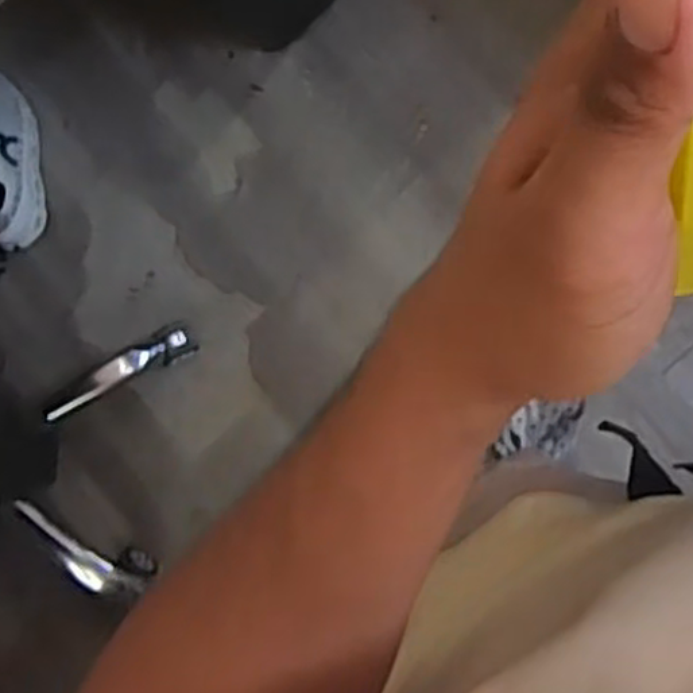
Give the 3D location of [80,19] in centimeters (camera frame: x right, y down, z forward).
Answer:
(-40.2, -50.2, 138.5)

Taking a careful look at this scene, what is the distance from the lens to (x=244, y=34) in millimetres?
1373

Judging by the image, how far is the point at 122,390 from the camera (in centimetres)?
139.8

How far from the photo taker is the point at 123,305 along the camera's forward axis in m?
1.467

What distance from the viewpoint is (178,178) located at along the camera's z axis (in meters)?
1.436

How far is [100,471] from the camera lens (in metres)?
1.418

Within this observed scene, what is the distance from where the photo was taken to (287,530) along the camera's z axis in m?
0.291

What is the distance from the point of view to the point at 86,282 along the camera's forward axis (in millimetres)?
1465

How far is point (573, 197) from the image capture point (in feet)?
0.585

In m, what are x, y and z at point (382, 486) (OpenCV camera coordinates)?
(0.011, 0.037, 0.271)

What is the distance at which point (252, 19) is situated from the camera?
4.449 ft
